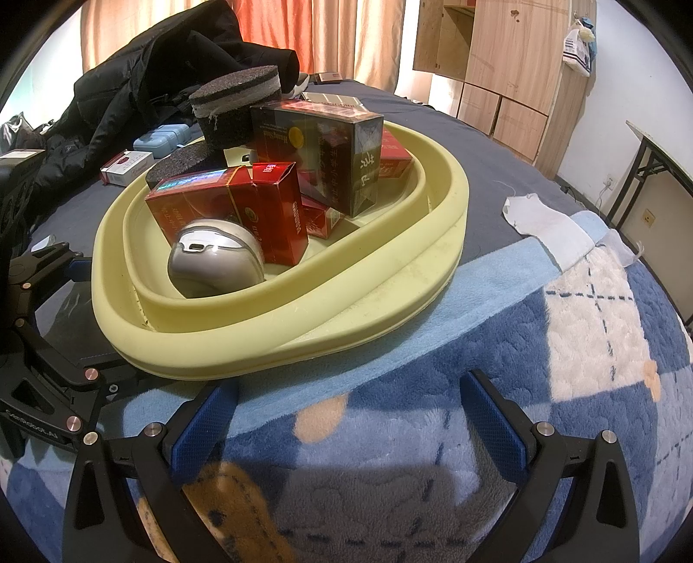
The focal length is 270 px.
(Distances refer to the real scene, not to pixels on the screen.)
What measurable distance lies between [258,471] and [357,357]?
6.8 centimetres

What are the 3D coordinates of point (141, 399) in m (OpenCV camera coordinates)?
(-0.108, 0.050, 0.099)

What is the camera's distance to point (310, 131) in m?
0.114

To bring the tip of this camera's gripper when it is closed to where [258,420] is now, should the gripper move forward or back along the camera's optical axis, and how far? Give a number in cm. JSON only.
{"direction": "back", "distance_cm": 2.6}

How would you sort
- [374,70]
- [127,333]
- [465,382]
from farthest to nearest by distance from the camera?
[374,70] → [465,382] → [127,333]

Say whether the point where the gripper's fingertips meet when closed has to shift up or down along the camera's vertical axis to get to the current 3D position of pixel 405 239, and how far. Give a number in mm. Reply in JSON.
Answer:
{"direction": "up", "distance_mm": 61}

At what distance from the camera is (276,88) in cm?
12.2

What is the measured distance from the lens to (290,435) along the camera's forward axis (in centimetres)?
10.2

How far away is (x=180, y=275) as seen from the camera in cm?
9.5

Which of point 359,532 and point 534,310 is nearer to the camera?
point 359,532

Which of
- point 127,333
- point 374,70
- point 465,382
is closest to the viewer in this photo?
point 127,333

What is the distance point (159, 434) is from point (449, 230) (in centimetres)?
13.9

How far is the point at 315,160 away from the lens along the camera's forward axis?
12.5 centimetres

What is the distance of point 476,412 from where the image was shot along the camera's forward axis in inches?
3.83

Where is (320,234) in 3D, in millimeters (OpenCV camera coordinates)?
(-19, -39, 153)

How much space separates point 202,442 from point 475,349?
12.6 cm

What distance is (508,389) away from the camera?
11.2 cm

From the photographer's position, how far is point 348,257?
0.107m

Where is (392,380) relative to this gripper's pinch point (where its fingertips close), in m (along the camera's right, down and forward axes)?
(0.016, -0.002, -0.014)

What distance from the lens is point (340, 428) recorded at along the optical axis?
104 millimetres

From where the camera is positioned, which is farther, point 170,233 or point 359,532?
point 170,233

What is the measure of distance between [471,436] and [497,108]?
180.8 cm

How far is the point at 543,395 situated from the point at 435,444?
6.6 centimetres

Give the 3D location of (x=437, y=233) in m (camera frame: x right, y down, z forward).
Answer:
(0.036, -0.029, 0.110)

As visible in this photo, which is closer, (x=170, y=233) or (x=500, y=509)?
(x=500, y=509)

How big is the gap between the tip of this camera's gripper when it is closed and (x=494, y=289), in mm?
93

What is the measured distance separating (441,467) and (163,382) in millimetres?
132
